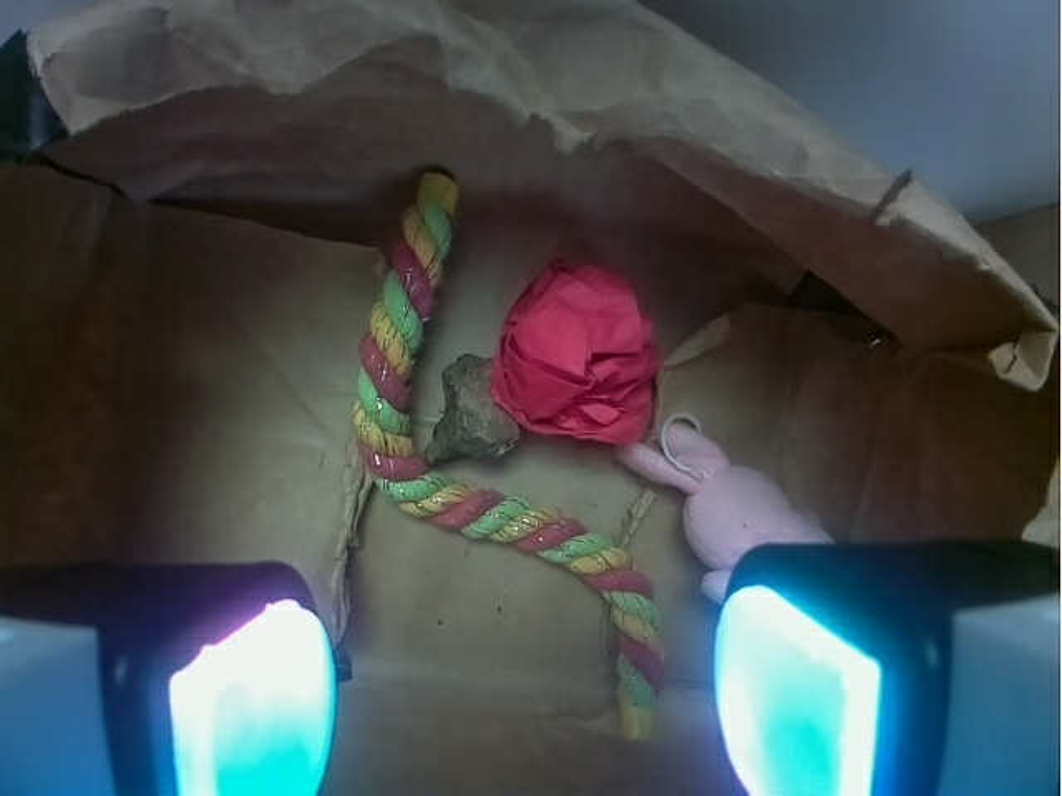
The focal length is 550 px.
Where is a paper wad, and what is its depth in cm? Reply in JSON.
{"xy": [578, 352], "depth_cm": 14.8}
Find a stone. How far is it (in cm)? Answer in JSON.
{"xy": [473, 417], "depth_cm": 17.1}
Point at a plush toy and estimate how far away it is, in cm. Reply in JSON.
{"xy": [730, 508], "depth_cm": 17.7}
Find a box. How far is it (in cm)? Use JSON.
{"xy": [183, 400], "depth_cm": 19.0}
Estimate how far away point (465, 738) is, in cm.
18.9
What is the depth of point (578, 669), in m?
0.208
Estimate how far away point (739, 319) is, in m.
0.190
